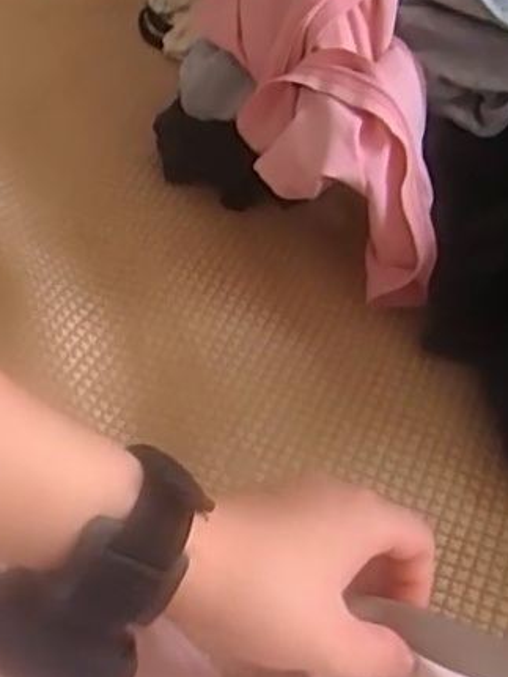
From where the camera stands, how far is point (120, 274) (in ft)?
1.68

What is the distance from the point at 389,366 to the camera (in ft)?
1.56

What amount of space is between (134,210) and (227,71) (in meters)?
0.11

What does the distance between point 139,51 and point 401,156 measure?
0.33 m

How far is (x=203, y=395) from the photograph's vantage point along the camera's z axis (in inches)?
17.79

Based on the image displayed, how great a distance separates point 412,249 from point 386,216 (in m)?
0.02

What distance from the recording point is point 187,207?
560 mm

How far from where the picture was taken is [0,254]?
506 mm

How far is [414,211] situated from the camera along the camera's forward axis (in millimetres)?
447

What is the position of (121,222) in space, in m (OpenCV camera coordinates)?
(-0.081, -0.071, 0.546)

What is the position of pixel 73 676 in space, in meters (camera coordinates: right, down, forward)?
(-0.061, 0.112, 0.323)

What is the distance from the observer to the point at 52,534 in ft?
0.93

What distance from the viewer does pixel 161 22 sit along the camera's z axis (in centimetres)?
67.3

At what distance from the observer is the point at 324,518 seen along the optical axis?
0.33 meters

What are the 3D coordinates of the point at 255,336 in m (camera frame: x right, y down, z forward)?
(0.001, -0.002, 0.489)
